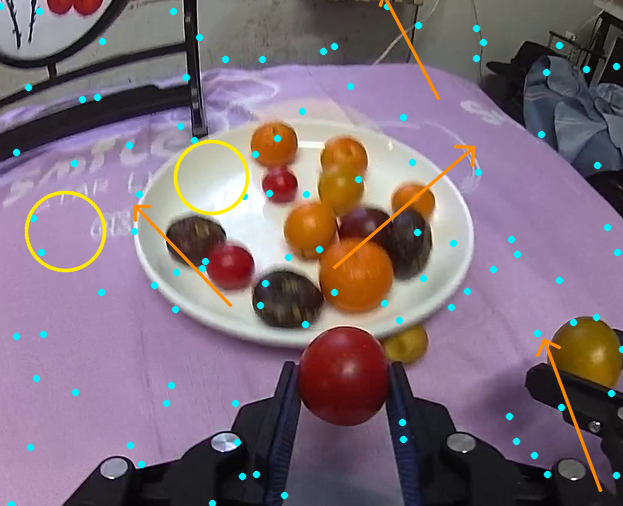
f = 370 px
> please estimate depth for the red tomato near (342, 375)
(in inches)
roughly 4.1 inches
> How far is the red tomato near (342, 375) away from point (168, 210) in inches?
roughly 8.9 inches
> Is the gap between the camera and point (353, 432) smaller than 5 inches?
nope
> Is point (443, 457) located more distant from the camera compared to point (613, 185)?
nope
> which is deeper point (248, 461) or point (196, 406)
point (196, 406)
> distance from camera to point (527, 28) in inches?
roughly 40.0 inches
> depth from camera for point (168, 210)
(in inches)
roughly 11.0 inches
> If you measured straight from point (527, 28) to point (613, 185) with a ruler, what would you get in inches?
roughly 28.7 inches
